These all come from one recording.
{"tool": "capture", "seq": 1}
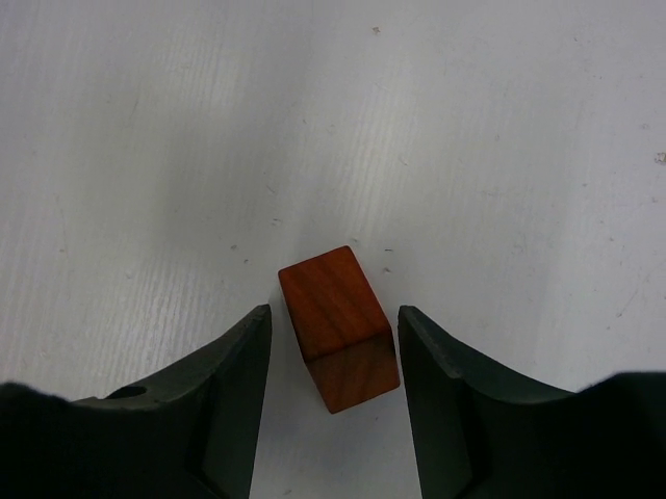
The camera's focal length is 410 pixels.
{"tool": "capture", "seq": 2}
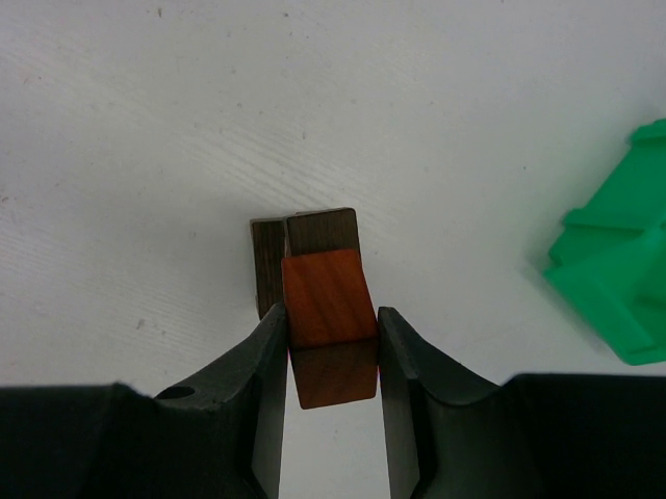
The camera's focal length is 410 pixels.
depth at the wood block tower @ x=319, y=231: 16.3 centimetres
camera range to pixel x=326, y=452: 29.6 centimetres
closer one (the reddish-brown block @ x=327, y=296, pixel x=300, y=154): the reddish-brown block @ x=327, y=296
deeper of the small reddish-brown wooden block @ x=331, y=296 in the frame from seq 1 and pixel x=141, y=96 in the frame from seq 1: pixel x=141, y=96 in the frame from seq 1
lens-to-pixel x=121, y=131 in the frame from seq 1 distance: 16.3 centimetres
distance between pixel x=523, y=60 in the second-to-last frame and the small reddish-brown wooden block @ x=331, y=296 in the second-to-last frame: 14.0 centimetres
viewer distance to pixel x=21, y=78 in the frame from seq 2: 22.4 centimetres
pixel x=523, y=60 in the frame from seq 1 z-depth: 18.4 centimetres
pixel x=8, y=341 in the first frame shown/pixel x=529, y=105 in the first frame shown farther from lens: pixel x=529, y=105 in the first frame shown
